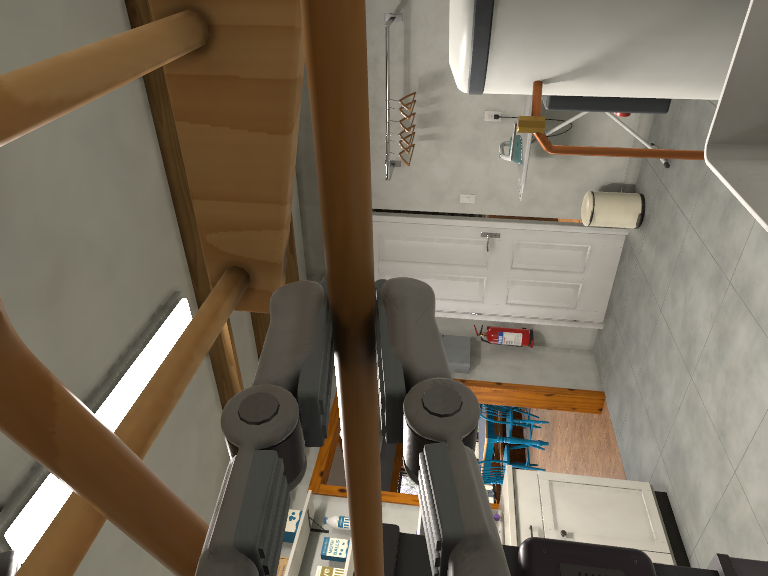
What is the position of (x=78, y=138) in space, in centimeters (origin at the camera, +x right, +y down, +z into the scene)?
(-101.8, -49.8, 187.0)

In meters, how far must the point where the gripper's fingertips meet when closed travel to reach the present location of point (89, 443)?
0.07

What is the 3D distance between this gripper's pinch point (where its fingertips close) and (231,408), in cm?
3.4

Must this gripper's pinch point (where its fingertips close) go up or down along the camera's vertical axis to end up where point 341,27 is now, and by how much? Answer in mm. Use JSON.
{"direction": "up", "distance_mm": 49}

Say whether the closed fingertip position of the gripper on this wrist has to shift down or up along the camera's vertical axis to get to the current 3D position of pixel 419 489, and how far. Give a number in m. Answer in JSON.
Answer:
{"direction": "down", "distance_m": 0.023}

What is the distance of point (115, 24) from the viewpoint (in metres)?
2.02

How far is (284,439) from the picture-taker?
9.2 cm

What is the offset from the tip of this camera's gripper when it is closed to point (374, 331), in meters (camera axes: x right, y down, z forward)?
(0.004, -0.002, 0.001)

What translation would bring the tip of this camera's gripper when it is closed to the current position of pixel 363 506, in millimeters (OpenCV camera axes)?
(1, 49, 35)

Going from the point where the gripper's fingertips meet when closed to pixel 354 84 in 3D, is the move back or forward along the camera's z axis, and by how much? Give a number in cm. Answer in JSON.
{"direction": "back", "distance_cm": 3.2}

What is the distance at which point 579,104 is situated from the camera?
1409 millimetres

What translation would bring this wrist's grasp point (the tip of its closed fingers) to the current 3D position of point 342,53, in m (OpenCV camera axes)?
(0.000, -0.046, -0.035)

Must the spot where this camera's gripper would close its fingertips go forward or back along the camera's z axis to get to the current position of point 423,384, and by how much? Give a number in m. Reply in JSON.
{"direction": "back", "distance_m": 0.022}

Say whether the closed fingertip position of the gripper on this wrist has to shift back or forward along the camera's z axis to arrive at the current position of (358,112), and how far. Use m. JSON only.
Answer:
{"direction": "back", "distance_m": 0.029}

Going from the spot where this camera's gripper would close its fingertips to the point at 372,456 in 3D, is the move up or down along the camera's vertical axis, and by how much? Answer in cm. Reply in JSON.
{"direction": "down", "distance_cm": 3.2}

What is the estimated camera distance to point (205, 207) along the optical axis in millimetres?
342

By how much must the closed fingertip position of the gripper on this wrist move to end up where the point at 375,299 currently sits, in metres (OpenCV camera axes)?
(0.005, -0.008, 0.002)

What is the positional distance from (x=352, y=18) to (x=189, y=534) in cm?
14.8
